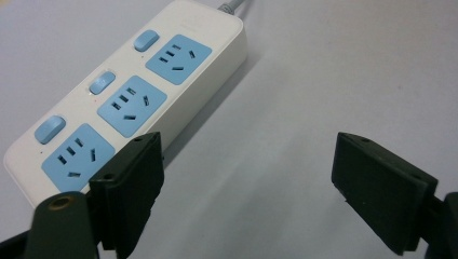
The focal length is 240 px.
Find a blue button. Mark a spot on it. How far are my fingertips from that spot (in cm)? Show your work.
Where the fingertips would meet: at (249, 145), depth ≈ 11.4 cm
Blue button: at (51, 126), depth ≈ 14.2 cm
Ahead = object depth − fingertip depth = 14.2 − 11.4 = 2.8 cm
Right of the fingertips ≈ -11.8 cm
Down from the fingertips ≈ -0.9 cm
Distance = √(ahead² + right² + down²) = √(2.8² + (-11.8)² + (-0.9)²) = 12.2 cm
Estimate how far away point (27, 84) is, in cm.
21.4
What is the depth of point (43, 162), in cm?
13.4
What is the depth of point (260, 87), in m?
0.170
